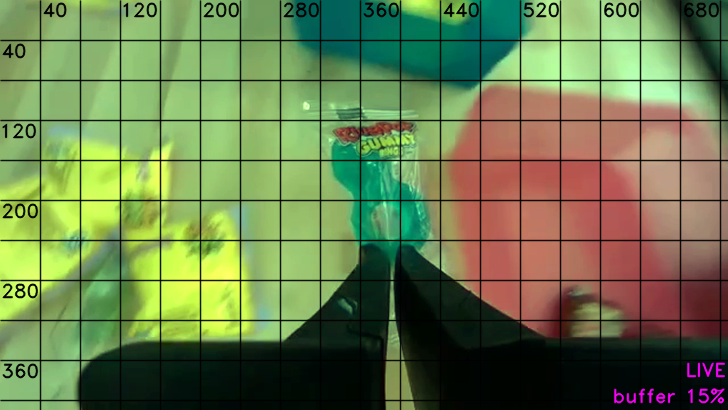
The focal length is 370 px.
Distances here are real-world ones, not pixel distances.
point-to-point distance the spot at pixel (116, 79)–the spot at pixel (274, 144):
12.5 centimetres
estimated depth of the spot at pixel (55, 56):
26.7 centimetres
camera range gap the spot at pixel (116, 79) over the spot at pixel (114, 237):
5.6 centimetres
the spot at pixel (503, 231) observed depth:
27.5 centimetres
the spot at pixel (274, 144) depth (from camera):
27.1 centimetres
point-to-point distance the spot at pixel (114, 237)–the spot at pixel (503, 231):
25.6 centimetres
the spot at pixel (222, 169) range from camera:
25.5 centimetres
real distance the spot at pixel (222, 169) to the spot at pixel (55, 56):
15.2 centimetres
